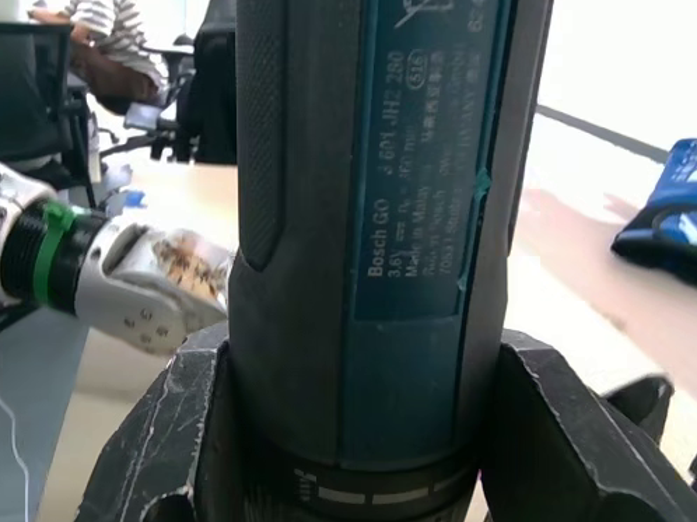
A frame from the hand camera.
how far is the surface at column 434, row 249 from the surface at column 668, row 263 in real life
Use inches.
Best guess: 25 inches.
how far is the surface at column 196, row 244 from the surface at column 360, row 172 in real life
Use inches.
Best guess: 10 inches.
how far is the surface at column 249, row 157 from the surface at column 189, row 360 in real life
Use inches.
Best guess: 1 inch.
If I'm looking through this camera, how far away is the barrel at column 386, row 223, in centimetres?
Somewhere near 6 centimetres.
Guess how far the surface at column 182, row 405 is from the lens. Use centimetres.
6 centimetres or so.
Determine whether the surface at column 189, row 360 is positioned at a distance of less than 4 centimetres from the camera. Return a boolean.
False
